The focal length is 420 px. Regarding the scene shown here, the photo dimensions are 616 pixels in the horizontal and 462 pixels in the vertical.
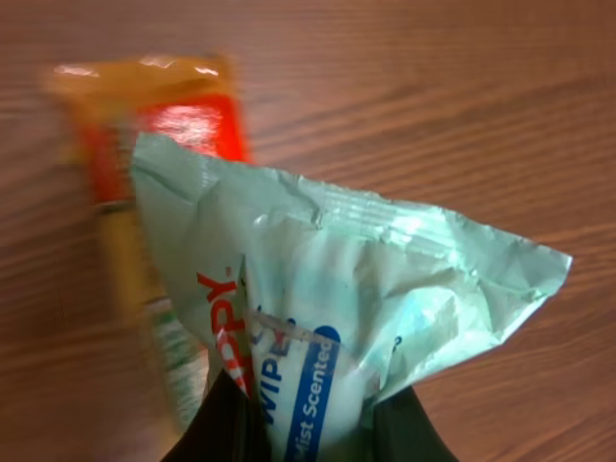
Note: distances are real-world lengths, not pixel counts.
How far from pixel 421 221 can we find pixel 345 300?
0.083 ft

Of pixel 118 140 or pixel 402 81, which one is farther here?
pixel 402 81

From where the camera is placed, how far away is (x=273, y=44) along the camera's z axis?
25.0 cm

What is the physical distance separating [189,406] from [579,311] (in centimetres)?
30.9

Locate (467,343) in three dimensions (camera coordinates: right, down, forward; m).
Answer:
(0.030, 0.021, 0.078)

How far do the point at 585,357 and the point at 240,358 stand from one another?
374mm

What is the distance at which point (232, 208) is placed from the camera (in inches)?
3.26

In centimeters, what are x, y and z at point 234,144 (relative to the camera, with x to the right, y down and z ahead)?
(-4.2, -4.9, 23.7)

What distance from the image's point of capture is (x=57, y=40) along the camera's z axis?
0.709ft

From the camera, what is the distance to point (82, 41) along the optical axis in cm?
22.0

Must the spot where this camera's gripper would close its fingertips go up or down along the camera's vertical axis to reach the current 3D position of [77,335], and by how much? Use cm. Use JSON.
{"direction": "down", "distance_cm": 2.5}

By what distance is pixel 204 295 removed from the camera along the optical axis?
0.081 m

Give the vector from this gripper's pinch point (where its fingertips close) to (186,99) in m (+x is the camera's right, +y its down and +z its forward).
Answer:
(-0.064, -0.106, 0.132)

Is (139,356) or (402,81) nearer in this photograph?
(139,356)

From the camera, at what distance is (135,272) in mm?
233

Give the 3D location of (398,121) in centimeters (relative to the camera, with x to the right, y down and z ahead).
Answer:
(6.0, -7.3, 27.8)

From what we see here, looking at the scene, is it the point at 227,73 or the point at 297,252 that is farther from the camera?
the point at 227,73

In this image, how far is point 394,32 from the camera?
0.273 meters

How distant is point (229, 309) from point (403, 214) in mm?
40

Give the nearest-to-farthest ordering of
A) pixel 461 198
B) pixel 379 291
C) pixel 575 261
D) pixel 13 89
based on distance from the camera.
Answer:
pixel 379 291, pixel 13 89, pixel 461 198, pixel 575 261

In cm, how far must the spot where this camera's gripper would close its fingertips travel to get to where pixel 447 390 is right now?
25.0

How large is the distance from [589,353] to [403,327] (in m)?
0.359

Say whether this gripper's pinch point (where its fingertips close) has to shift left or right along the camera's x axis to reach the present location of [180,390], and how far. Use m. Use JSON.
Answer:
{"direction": "left", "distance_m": 0.074}

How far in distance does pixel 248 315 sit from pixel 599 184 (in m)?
0.362

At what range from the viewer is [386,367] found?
7.1 cm

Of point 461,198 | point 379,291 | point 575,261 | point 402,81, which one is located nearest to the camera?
point 379,291

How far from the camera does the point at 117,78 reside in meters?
0.222
